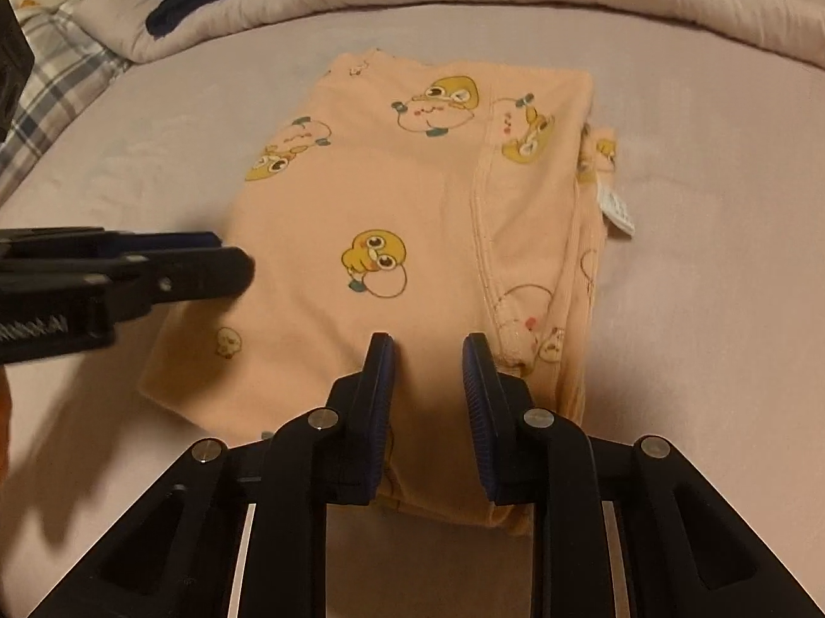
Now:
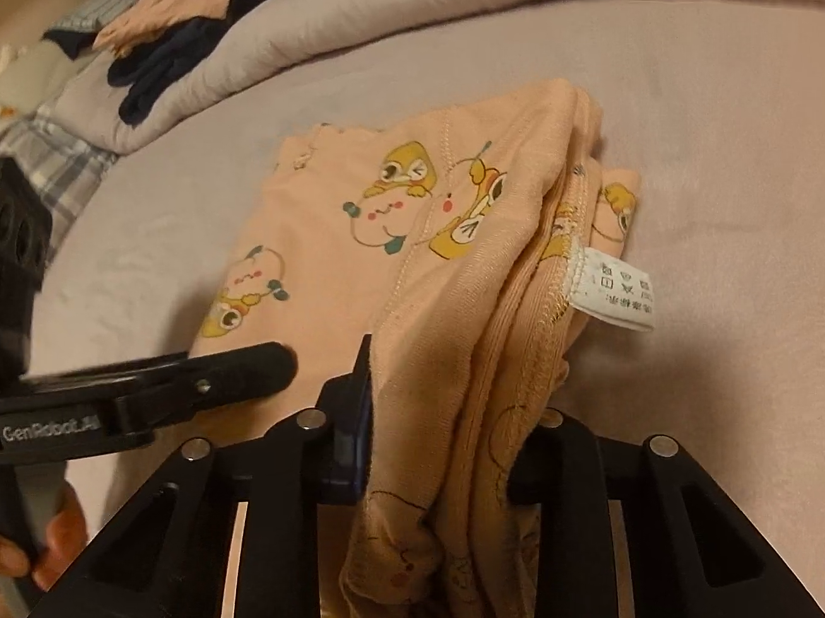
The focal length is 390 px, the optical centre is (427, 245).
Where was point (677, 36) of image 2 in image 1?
[672, 57]
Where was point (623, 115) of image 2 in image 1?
[613, 100]
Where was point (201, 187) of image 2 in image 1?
[227, 95]
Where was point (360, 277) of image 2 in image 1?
[390, 165]
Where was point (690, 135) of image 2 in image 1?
[663, 124]
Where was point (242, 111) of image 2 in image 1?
[273, 40]
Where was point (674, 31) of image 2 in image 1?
[670, 53]
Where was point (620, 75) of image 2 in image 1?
[616, 74]
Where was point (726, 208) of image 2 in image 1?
[681, 175]
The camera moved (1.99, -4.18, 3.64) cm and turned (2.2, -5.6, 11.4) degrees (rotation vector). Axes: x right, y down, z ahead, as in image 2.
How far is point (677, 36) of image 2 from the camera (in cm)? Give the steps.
Same point in image 1: (672, 57)
Lens distortion: too large to triangulate
Depth ≈ 19.8 cm
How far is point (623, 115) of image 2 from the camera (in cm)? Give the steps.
Same point in image 1: (613, 100)
Lens distortion: too large to triangulate
Depth ≈ 16.9 cm
